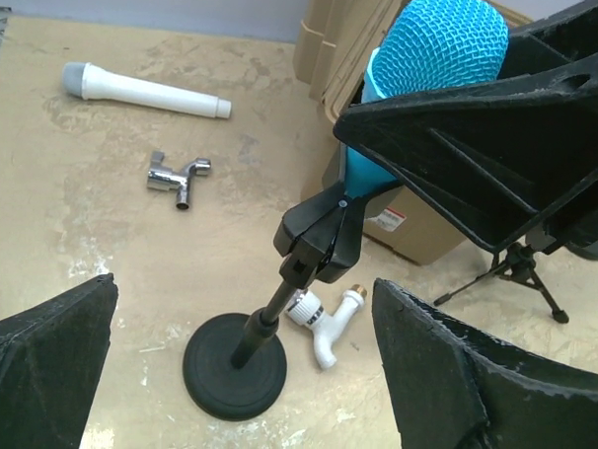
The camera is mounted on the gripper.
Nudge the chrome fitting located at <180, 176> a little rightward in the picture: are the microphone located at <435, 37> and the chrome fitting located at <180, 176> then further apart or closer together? Closer together
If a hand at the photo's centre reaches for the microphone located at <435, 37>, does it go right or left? Right
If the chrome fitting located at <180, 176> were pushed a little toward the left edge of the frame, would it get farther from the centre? Yes
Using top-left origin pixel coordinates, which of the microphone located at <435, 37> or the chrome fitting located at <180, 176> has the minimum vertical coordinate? The microphone
